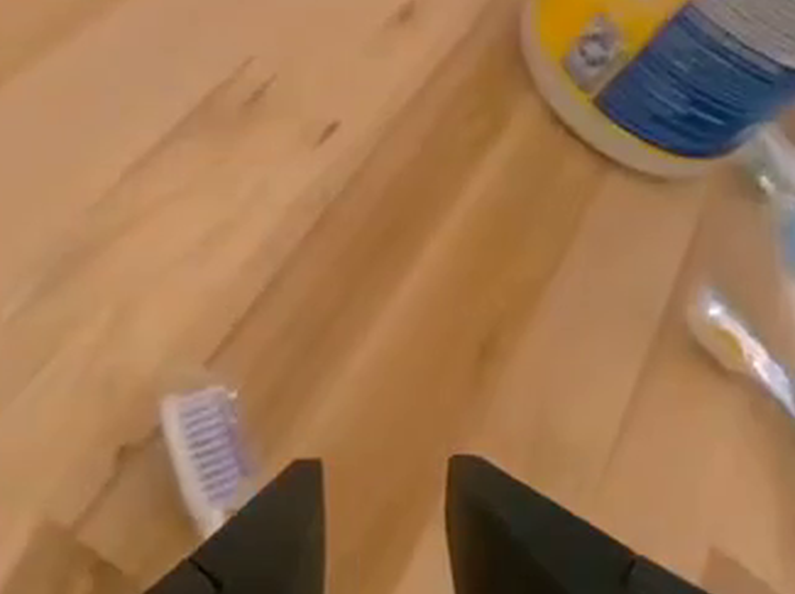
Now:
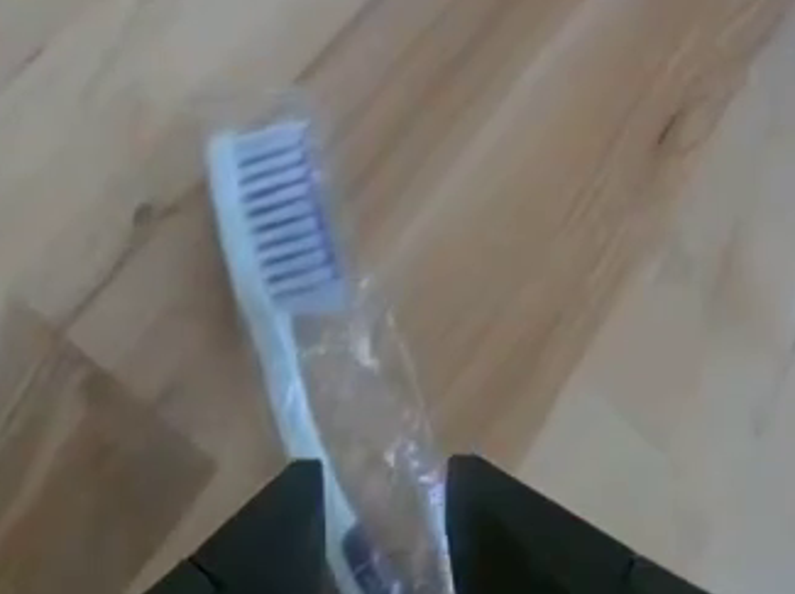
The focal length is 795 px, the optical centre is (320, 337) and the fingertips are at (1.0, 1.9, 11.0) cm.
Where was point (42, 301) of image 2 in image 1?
[61, 515]
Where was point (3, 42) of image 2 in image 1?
[24, 357]
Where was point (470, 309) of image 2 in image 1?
[346, 494]
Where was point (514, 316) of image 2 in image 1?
[379, 495]
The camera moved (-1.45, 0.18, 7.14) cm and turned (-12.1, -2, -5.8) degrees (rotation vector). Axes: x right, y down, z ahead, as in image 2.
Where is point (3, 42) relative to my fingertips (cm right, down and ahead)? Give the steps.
In image 1: (24, 357)
Lens distortion: small
Without the rotation = (24, 357) rotated by (12.1, 2, 5.8) degrees = (57, 159)
Parallax in y = 159 - 42 = 117 px
Pixels from centre = 159 - 337 = -178 px
Depth = (focal length * move down - pixels from centre * move ahead) / parallax = (795 * 0.18 - (-178) * 7.14) / 117 = (143.1 - (-1270.92)) / 117 = 1414.02 / 117 = 12.1 cm
Right of the camera = (x - centre x) * depth / focal length = (3 - 320) * 12.1 / 795 = -4.8 cm
Down from the camera = (y - centre y) * depth / focal length = (42 - 337) * 12.1 / 795 = -4.5 cm
From the fingertips = (right, down, depth) - fingertips = (-4.8, -4.5, 12.1) - (1.0, 1.9, 11.0) = (-5.8, -6.4, 1.1) cm
Is that point where the fingertips would close? no
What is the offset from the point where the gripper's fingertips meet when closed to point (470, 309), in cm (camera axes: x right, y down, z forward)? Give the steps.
In image 1: (346, 494)
Lens distortion: small
Without the rotation = (346, 494) rotated by (12.1, 2, 5.8) degrees = (366, 328)
Parallax in x = 366 - 470 = -104 px
Pixels from centre = 366 - 320 = 46 px
Depth = (focal length * move right - pixels from centre * move ahead) / parallax = (795 * (-1.45) - 46 * 7.14) / (-104) = (-1152.75 - 328.44) / (-104) = -1481.19 / (-104) = 14.2 cm
Right of the camera = (x - centre x) * depth / focal length = (470 - 320) * 14.2 / 795 = 2.7 cm
Down from the camera = (y - centre y) * depth / focal length = (309 - 337) * 14.2 / 795 = -0.5 cm
From the fingertips = (right, down, depth) - fingertips = (2.7, -0.5, 14.2) - (1.0, 1.9, 11.0) = (1.7, -2.4, 3.2) cm
Is that point where the fingertips would close? no
